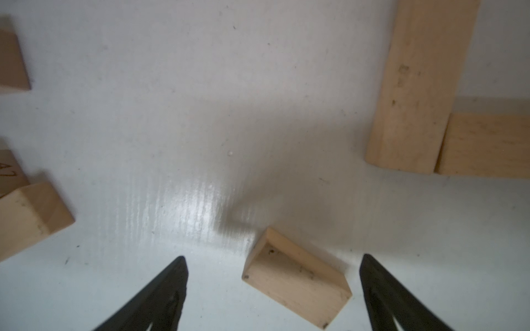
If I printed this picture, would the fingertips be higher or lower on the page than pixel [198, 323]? higher
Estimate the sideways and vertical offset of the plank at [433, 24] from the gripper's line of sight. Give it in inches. right: 3 inches, up: 4 inches
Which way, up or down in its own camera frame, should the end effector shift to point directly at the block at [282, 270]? down
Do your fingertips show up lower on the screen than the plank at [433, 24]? yes
